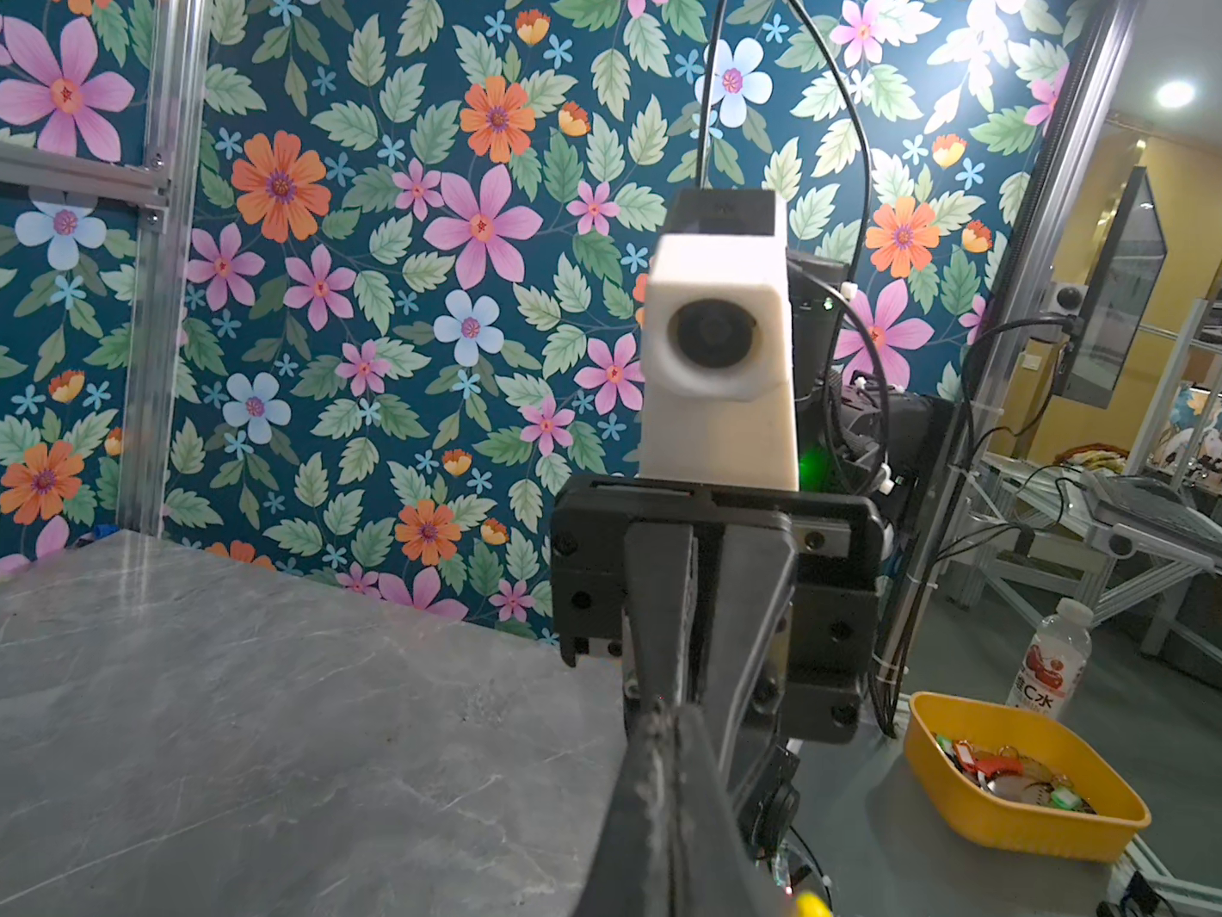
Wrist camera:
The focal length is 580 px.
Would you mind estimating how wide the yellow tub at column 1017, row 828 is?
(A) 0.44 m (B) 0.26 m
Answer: (B)
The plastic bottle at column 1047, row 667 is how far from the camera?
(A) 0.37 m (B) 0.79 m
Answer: (B)
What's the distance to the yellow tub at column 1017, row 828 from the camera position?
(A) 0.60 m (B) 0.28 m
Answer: (A)
